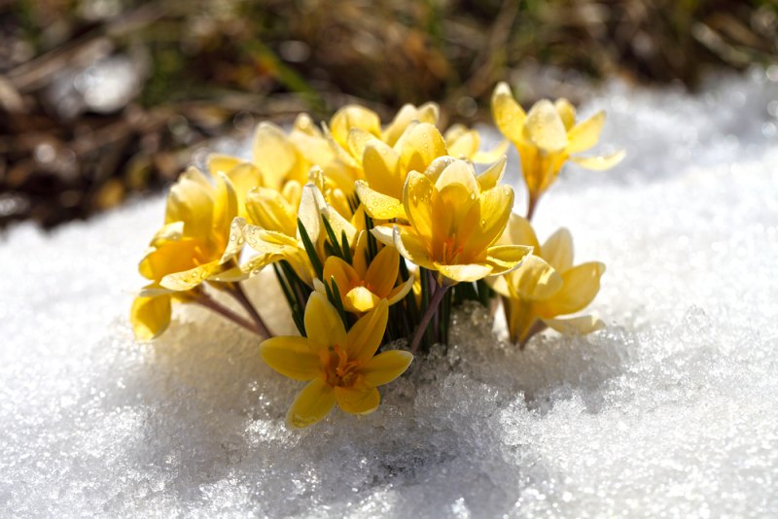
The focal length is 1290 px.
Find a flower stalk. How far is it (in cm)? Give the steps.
Pixel: (225, 312)
Endpoints: (191, 293), (267, 335)
Apparent span = sqrt((267 - 191)^2 + (335 - 293)^2) = 87 px
Physical span: about 3.2 cm
Distance = focal length * physical span / apparent span = 1290 * 3.2 / 87 = 47.4 cm
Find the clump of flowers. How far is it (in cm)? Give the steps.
Pixel: (371, 243)
Endpoints: (142, 274), (617, 161)
Apparent span = sqrt((617 - 142)^2 + (274 - 161)^2) = 488 px
Physical span: about 16.5 cm
Distance = focal length * physical span / apparent span = 1290 * 16.5 / 488 = 43.6 cm
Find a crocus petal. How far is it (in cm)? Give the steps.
Pixel: (419, 202)
Endpoints: (415, 171), (422, 235)
Apparent span = sqrt((422 - 415)^2 + (235 - 171)^2) = 64 px
Physical span: about 2.1 cm
Distance = focal length * physical span / apparent span = 1290 * 2.1 / 64 = 42.3 cm
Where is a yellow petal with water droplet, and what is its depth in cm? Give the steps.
Pixel: (507, 113)
Endpoints: (498, 84), (515, 141)
Apparent span = sqrt((515 - 498)^2 + (141 - 84)^2) = 59 px
Physical span: about 2.2 cm
Distance = focal length * physical span / apparent span = 1290 * 2.2 / 59 = 48.1 cm
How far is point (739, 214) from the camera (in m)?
0.56
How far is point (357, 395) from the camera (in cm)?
42.3
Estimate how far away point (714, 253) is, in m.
0.53
